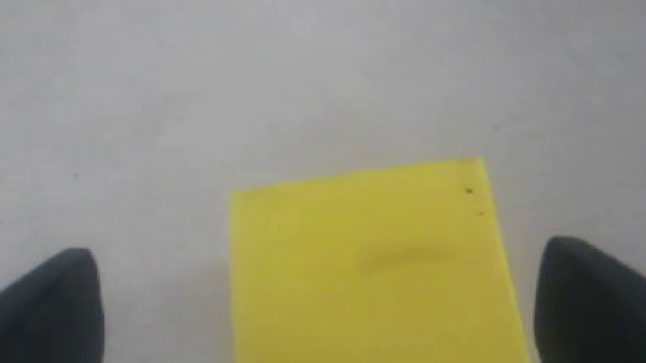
The distance from the fingertips to the yellow cube near 380,342 is 3.1 cm.
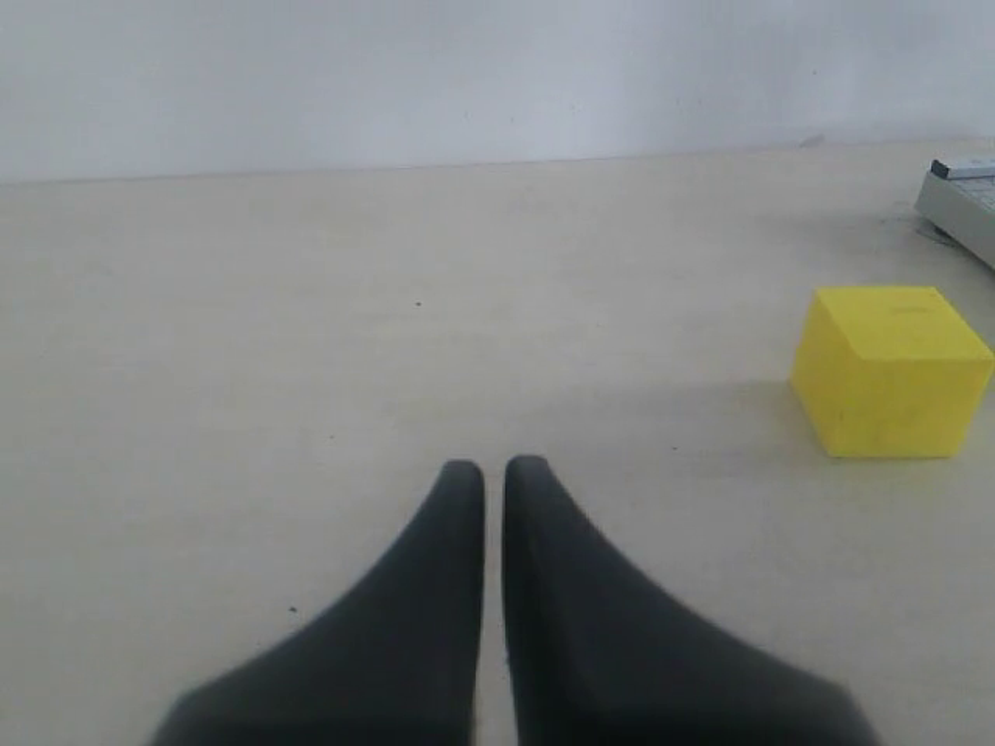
The distance from the fingertips to the yellow cube near 893,372 is 28.6 cm.
